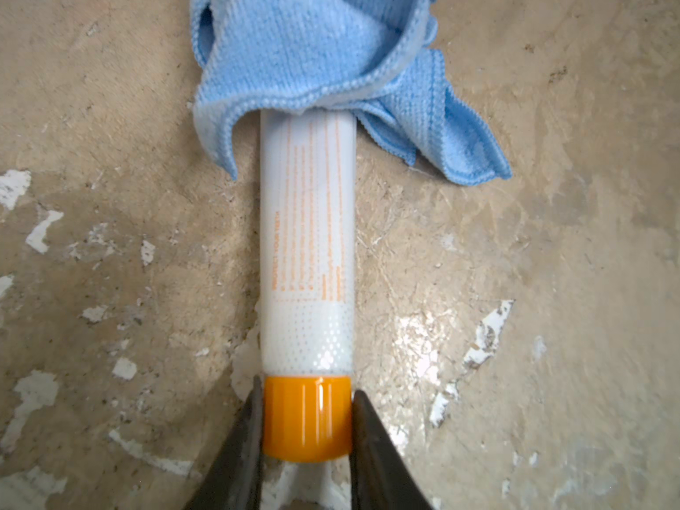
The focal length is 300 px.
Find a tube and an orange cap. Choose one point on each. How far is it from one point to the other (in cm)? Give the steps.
Tube: pixel (309, 142), depth ≈ 10.7 cm
Orange cap: pixel (306, 402), depth ≈ 8.5 cm
Offset in the image plane ≈ 7.7 cm
Depth offset = 10.7 − 8.5 = 2.2 cm
Straight-line distance = √(offset in the image plane² + depth offset²) = √(7.7² + 2.2²) = 8.0 cm
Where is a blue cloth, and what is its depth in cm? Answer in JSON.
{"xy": [297, 46], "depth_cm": 8.9}
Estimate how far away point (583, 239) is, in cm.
14.1
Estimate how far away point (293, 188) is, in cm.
10.4
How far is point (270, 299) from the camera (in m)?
0.098
